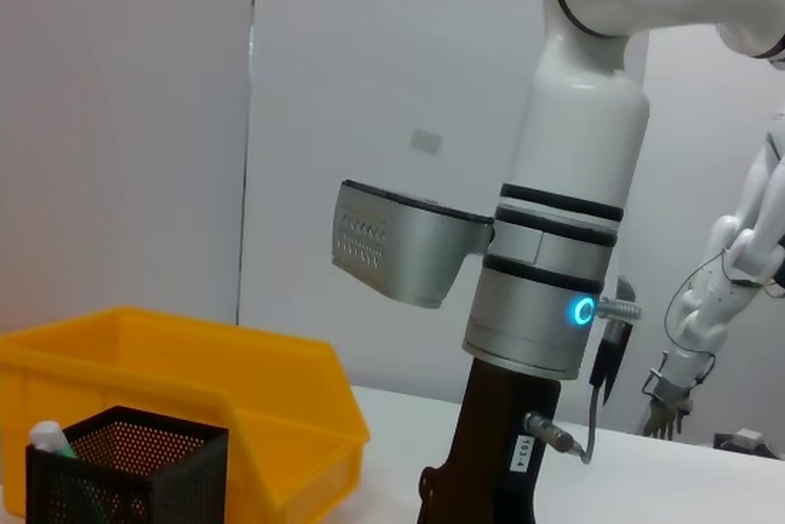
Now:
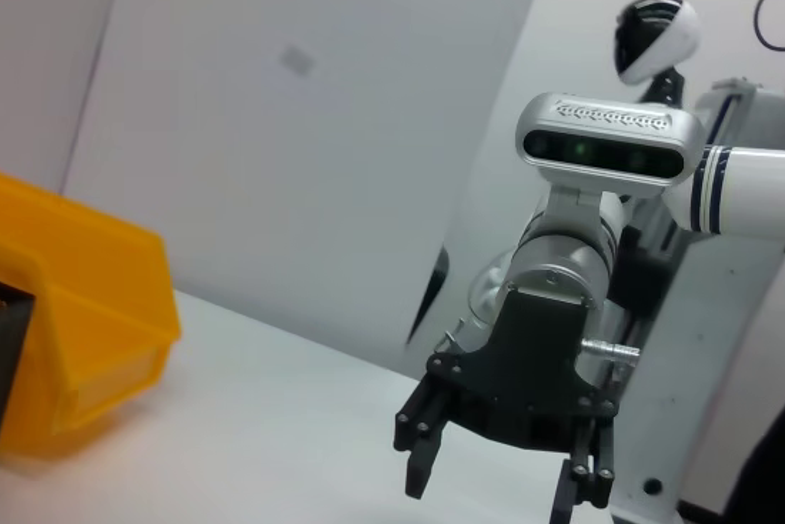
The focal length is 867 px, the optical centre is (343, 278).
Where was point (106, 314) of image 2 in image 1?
[297, 429]
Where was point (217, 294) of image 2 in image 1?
[400, 384]
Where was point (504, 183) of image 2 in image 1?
[673, 202]
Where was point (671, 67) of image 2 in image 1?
out of view
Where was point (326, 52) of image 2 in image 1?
[452, 127]
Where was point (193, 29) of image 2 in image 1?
[324, 140]
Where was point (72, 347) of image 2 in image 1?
[272, 467]
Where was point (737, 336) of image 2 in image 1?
out of view
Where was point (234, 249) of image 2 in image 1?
[406, 336]
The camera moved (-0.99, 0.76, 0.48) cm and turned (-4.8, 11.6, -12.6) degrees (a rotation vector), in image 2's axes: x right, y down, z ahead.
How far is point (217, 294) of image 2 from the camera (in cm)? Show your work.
Same point in image 1: (400, 384)
Lens distortion: small
Without the rotation = (400, 384) rotated by (4.8, -11.6, 12.6) degrees = (208, 302)
Shift in x = 208 - 217 = -9 px, too small to triangulate
Depth by eye: about 92.1 cm
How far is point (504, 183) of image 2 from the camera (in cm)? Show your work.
Same point in image 1: (673, 202)
Lens distortion: small
Without the rotation = (673, 202) rotated by (4.8, -11.6, 12.6) degrees = (503, 187)
Shift in y = 187 - 183 = 4 px, too small to triangulate
Depth by eye: about 246.0 cm
